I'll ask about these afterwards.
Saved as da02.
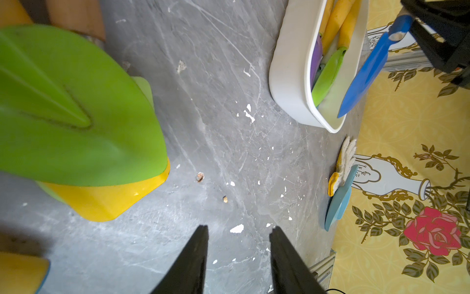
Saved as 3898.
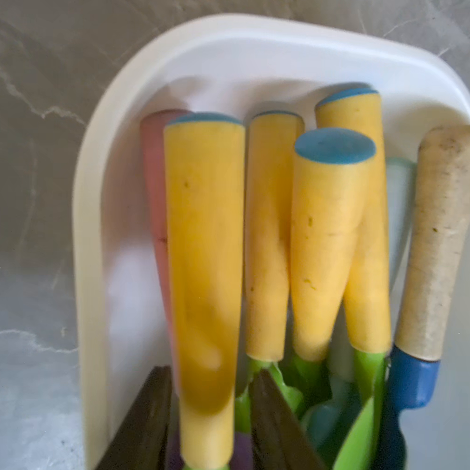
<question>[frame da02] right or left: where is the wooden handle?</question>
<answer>left</answer>
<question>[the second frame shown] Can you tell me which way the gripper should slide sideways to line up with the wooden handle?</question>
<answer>right</answer>
